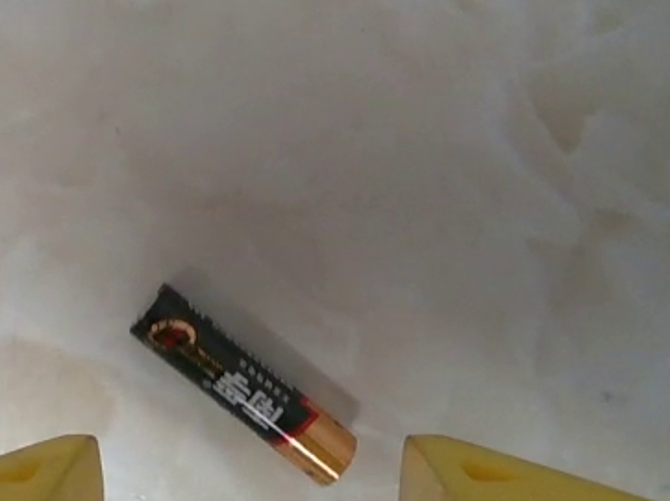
Prompt: Am I, at my fingertips, closer than 7 centimeters to the loose battery at <248, 385>? Return a boolean.
Response: True

